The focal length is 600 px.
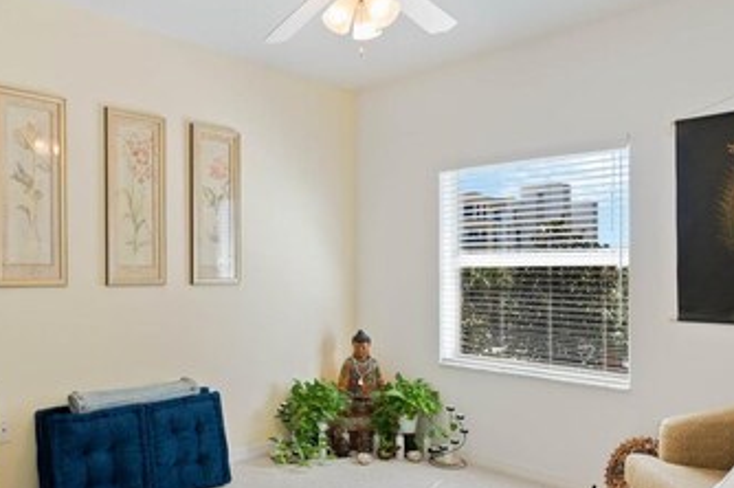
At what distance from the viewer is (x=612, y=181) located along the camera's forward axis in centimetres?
383

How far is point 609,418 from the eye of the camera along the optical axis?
3.73 metres

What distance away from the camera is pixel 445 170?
4.52 meters

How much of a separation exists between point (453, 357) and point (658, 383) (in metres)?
1.33

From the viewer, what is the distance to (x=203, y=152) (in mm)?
3909

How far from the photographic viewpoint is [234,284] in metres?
4.07

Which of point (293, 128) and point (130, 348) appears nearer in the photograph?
point (130, 348)

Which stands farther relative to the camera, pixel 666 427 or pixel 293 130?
pixel 293 130

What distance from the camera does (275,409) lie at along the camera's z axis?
14.1 feet

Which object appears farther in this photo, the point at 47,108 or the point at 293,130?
the point at 293,130

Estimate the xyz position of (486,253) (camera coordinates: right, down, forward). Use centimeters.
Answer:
(79, 8, 438)

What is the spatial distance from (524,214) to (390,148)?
3.95 ft

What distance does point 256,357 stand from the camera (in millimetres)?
4182

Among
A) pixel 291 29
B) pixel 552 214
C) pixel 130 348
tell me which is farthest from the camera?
pixel 552 214

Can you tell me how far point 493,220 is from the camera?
4.34 metres

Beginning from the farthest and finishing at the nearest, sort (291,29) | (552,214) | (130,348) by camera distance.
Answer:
(552,214) > (130,348) > (291,29)

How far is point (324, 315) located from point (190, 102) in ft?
6.27

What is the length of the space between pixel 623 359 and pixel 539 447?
750 millimetres

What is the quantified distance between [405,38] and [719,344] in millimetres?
2437

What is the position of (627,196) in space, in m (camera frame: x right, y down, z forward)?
(1.44, -0.26, 3.76)

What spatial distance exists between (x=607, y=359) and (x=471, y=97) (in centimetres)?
192

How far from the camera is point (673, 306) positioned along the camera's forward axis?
3557 millimetres

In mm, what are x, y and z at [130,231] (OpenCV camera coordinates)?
(-1438, -74, 3465)
